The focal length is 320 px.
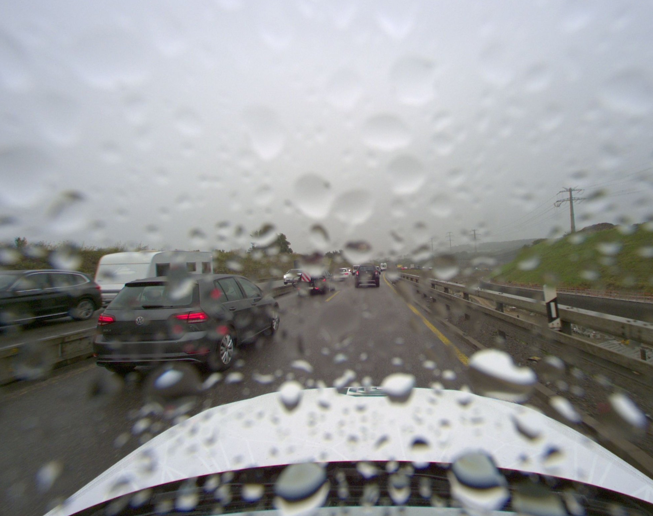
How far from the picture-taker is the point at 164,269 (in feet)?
49.9

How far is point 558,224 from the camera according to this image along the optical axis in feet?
12.0

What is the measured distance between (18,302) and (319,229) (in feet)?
36.9

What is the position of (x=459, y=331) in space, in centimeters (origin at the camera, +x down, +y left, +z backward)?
(151, -278, -641)

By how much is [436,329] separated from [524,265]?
355 centimetres

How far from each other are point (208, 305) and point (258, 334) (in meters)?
2.54

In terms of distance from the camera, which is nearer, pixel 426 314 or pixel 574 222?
pixel 574 222

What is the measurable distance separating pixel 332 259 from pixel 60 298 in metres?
13.3

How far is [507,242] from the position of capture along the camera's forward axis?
3.87m

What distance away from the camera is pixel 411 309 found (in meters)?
10.5

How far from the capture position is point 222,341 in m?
4.89

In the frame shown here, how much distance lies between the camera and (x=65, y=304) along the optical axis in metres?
4.13

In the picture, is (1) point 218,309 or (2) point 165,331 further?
(1) point 218,309

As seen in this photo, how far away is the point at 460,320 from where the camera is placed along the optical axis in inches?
301

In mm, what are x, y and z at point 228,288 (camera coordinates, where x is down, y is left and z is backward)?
(521, 1627, -5699)

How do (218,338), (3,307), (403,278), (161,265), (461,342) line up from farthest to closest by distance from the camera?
(403,278), (161,265), (3,307), (461,342), (218,338)

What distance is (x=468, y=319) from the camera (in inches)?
299

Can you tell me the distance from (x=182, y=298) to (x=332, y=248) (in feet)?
43.3

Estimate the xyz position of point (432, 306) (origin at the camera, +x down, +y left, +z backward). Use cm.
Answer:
(160, -360, -1053)

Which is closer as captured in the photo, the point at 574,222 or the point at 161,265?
the point at 574,222

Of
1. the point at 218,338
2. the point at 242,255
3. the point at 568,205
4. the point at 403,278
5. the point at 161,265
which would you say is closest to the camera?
the point at 568,205

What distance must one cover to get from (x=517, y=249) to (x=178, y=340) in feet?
14.5

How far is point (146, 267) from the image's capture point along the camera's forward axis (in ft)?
50.0
